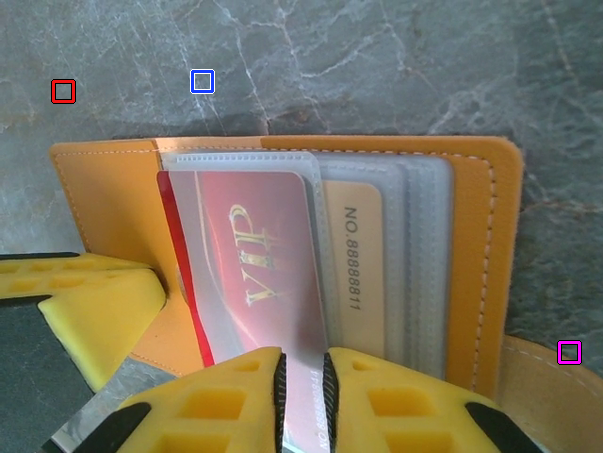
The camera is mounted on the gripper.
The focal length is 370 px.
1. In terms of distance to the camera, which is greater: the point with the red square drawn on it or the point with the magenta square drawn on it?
the point with the red square drawn on it
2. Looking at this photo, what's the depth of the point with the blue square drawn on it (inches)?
4.0in
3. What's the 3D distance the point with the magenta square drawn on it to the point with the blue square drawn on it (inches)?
4.2in
